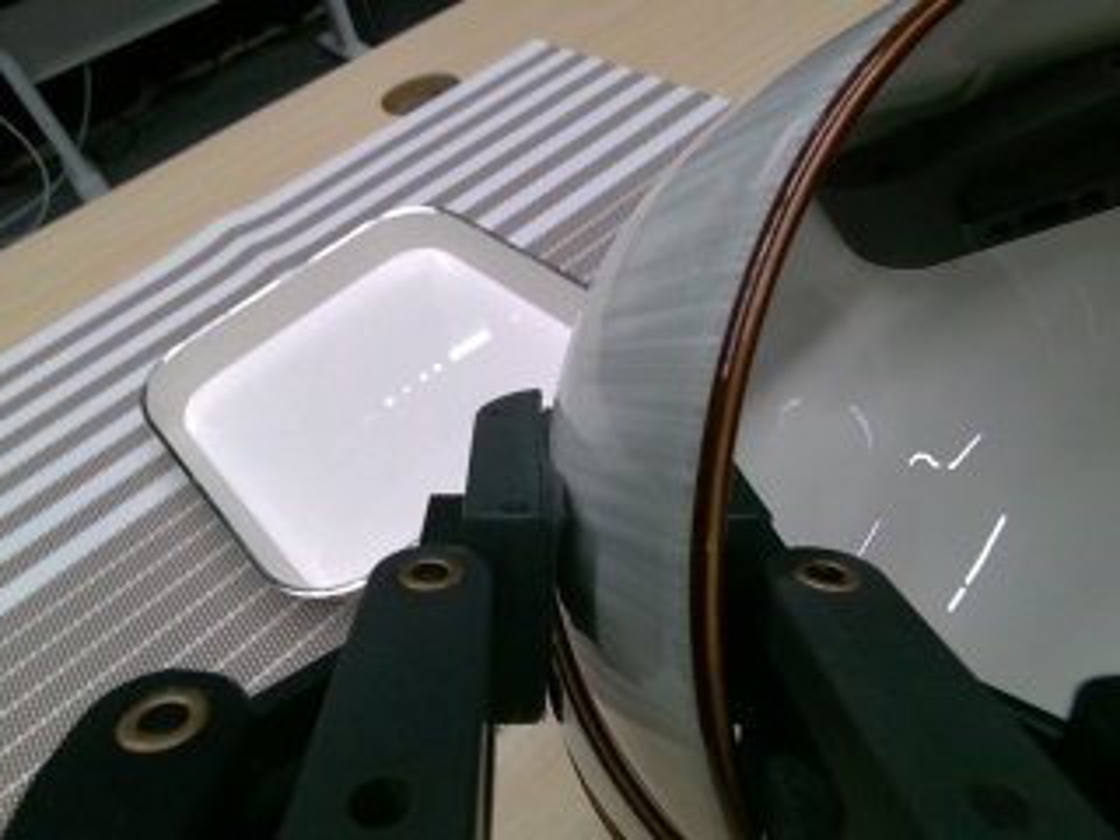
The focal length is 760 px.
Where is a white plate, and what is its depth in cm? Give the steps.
Location: (313, 400)
Edges: (217, 505), (538, 262)
Apparent span = sqrt((538 - 217)**2 + (505 - 262)**2) = 403 px
Real span ~ 15.1 cm
Depth = focal length * real span / apparent span = 760 * 15.1 / 403 = 28.5 cm
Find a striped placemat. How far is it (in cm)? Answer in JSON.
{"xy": [19, 568], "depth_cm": 27.3}
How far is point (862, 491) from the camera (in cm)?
15.8
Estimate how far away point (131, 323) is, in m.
0.358
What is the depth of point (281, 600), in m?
0.245
